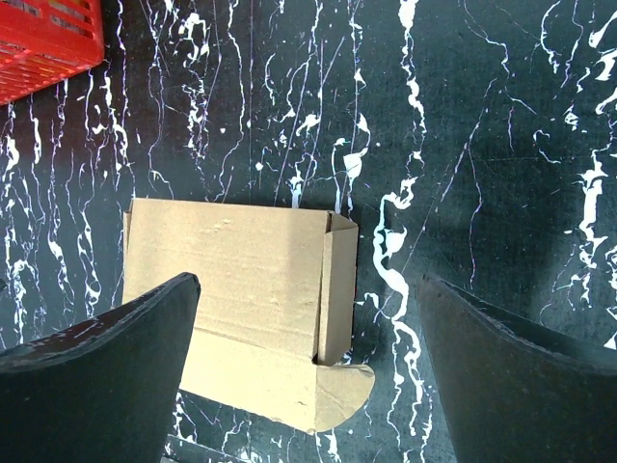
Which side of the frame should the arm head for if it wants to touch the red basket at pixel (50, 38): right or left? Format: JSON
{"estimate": "left"}

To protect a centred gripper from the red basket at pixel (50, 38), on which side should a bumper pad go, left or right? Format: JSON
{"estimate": "left"}

